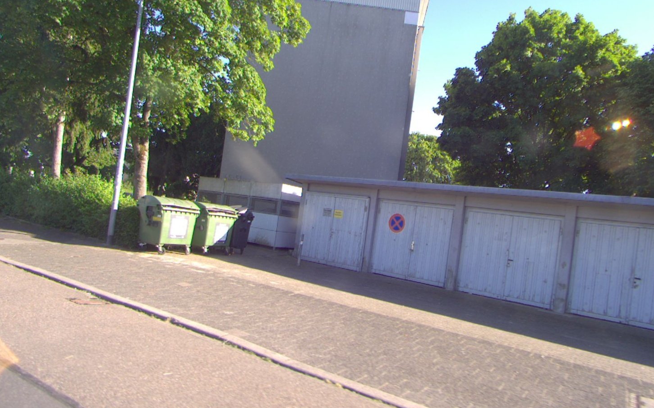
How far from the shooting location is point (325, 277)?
39.0 ft

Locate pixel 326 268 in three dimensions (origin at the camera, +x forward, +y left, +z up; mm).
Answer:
(13949, 1, -1968)

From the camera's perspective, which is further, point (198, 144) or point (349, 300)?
point (198, 144)

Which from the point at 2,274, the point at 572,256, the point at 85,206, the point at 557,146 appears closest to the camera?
the point at 2,274

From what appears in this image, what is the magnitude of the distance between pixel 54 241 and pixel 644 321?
47.6 ft

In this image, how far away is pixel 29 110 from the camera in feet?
58.1

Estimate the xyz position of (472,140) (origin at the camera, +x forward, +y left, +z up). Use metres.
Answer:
(23.05, -7.64, 3.22)

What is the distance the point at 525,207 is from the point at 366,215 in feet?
15.7

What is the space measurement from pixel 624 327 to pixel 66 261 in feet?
39.9

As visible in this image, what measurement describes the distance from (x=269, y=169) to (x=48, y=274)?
18944 mm

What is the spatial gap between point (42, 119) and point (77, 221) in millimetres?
8914

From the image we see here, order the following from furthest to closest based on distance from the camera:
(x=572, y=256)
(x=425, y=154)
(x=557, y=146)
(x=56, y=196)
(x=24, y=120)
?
(x=425, y=154) > (x=557, y=146) > (x=24, y=120) > (x=56, y=196) > (x=572, y=256)

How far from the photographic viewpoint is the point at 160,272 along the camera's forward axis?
9.38 m

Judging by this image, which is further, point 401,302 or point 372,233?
point 372,233

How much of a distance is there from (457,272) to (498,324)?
389 cm

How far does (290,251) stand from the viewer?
1721 centimetres

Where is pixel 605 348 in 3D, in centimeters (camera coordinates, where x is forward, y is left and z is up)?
(735, -485, -242)

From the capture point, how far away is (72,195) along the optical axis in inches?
532

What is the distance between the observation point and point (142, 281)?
8.43m

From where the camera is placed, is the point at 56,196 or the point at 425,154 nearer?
the point at 56,196

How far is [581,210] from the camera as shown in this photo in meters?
10.4

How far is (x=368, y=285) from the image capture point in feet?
37.3

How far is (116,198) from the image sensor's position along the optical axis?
39.8 feet
